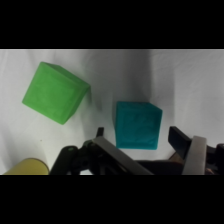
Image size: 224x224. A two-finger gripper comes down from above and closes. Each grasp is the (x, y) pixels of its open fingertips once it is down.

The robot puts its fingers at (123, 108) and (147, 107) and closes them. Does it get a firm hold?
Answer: No

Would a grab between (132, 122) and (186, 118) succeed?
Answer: No

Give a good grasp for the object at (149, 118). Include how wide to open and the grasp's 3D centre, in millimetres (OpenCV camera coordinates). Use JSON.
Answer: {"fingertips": [[105, 122], [163, 123]], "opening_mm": 88, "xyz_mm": [34, 14, 186]}

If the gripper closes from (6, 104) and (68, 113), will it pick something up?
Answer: No

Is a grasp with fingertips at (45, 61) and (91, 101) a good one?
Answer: Yes

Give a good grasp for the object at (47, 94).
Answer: [[47, 60], [69, 122]]

